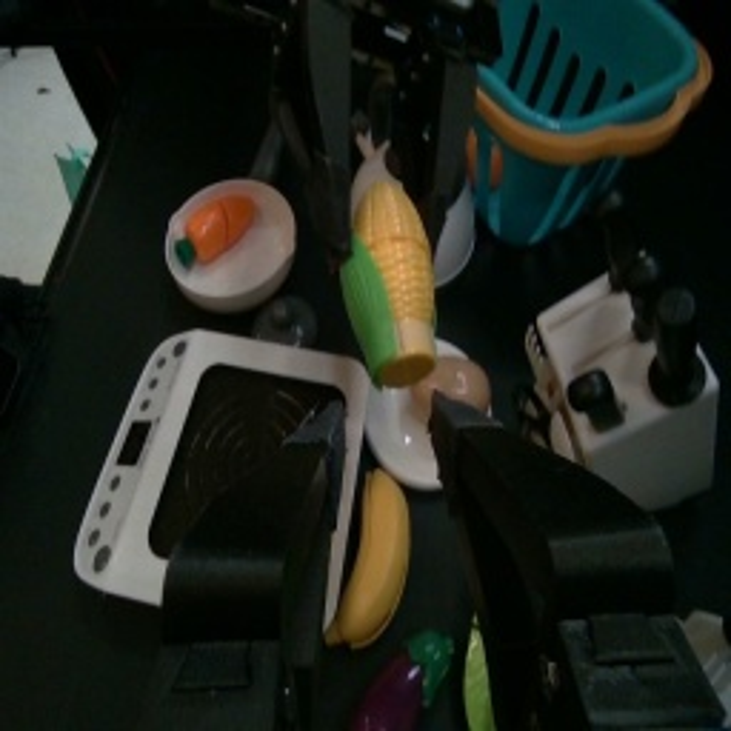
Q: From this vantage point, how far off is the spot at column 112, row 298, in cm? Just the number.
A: 40.3
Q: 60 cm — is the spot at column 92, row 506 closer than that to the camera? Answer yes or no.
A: Yes
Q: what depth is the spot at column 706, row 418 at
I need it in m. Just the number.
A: 0.220
